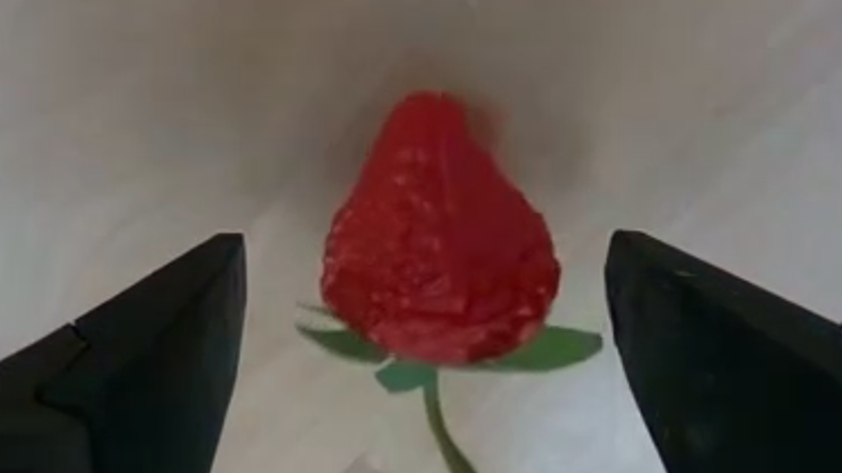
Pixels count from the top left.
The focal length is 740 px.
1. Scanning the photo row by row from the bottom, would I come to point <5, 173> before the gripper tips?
no
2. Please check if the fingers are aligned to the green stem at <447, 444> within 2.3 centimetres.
no
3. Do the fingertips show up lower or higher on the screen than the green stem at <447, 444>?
higher
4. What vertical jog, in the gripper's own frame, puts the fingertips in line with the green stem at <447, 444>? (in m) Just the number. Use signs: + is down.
0.054
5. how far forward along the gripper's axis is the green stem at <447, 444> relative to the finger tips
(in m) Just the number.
0.022
